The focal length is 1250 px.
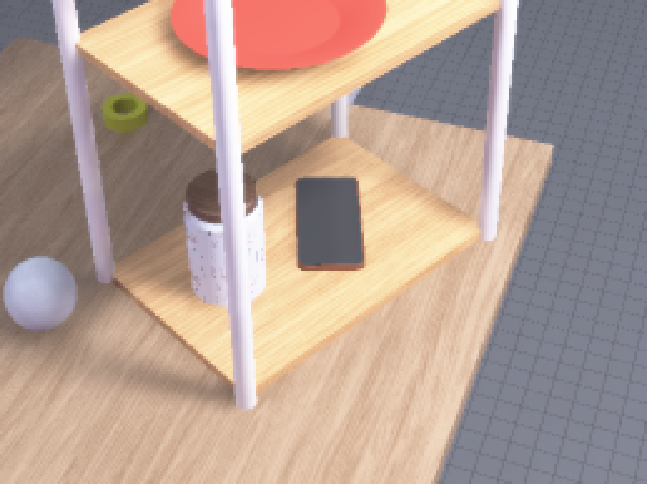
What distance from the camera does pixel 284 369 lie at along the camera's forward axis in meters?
1.213

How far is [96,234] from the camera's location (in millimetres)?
1262

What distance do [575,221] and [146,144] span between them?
1.318 m

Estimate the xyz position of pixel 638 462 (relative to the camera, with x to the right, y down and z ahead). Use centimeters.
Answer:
(51.3, 35.7, 214.8)

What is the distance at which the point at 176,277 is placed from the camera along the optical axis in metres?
1.299

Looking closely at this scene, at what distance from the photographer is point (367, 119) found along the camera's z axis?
151.5 centimetres

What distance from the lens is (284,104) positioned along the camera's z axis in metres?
1.035

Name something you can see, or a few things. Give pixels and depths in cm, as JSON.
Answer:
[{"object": "phone", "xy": [329, 224], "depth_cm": 134.6}, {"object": "plate", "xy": [287, 11], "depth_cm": 113.5}, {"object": "ball", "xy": [41, 294], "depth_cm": 121.1}, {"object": "jar", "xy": [209, 236], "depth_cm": 119.8}]

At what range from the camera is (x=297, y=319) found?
4.115 feet

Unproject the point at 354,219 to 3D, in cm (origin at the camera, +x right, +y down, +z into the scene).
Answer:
(3.3, -2.5, 135.1)

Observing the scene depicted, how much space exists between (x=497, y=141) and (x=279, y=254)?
0.255 m

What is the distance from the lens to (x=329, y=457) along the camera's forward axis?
1145 mm

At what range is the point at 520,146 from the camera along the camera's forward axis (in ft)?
4.832
